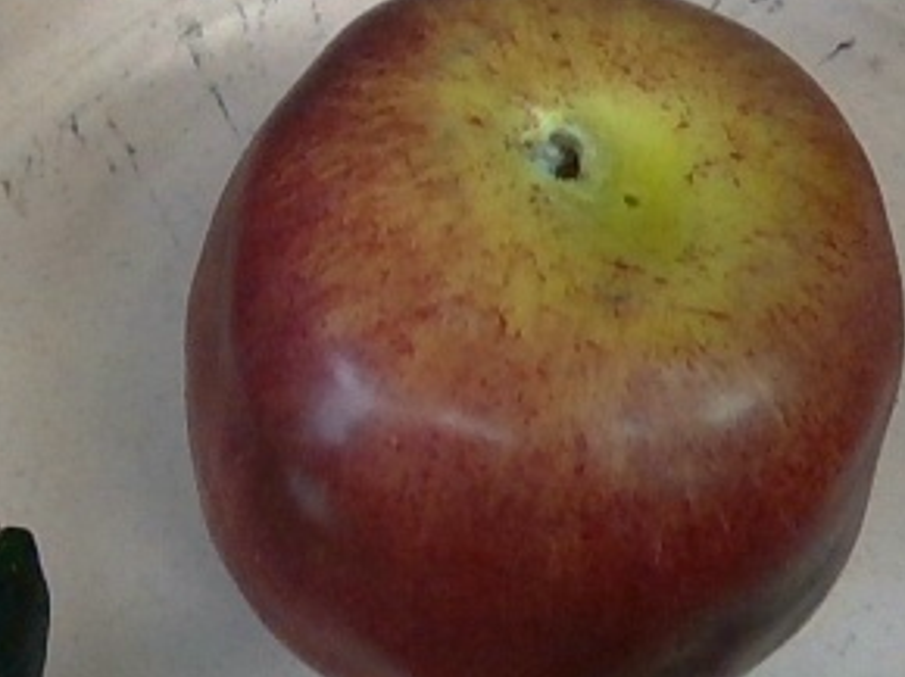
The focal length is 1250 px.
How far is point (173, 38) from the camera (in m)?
0.194
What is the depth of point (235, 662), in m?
0.163
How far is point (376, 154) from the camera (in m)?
0.111
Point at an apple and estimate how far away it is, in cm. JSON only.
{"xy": [544, 341], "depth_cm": 10.5}
